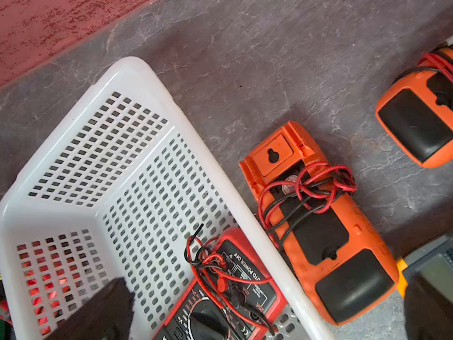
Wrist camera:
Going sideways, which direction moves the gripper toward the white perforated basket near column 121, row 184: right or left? left
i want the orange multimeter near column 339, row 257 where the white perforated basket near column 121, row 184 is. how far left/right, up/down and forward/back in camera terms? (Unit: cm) 26.3 left, 2.9 up, 16.4 forward
